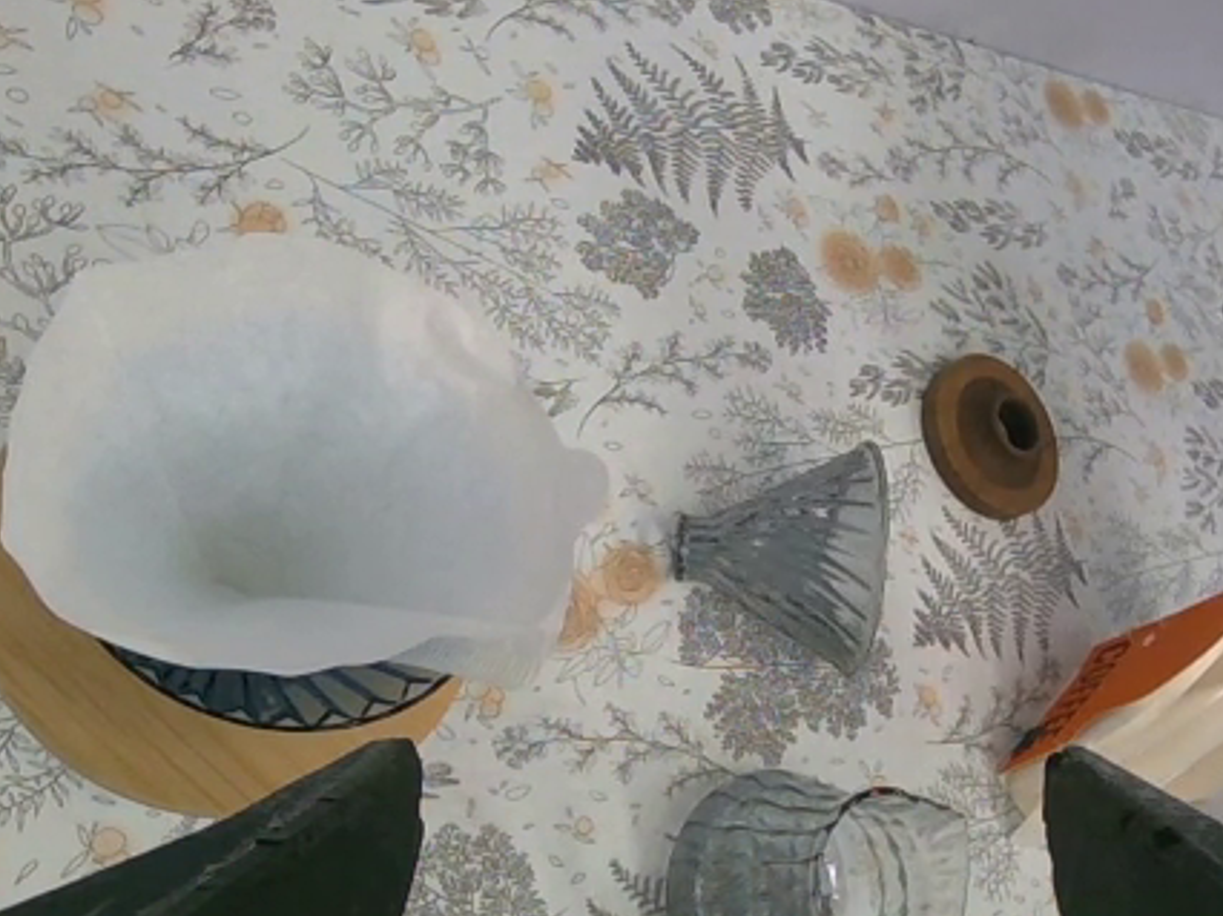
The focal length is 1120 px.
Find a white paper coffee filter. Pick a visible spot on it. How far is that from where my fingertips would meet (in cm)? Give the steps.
Where the fingertips would meet: pixel (724, 770), depth ~ 14.9 cm
White paper coffee filter: pixel (285, 463), depth ~ 25.7 cm
Ahead = object depth - fingertip depth = 25.7 - 14.9 = 10.8 cm
Right of the fingertips ~ -10.3 cm
Down from the fingertips ~ -5.7 cm
Total distance = sqrt(ahead**2 + right**2 + down**2) = sqrt(10.8**2 + (-10.3)**2 + (-5.7)**2) = 16.0 cm
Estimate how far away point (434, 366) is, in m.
0.248
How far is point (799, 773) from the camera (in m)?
0.534
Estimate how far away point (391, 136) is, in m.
0.494
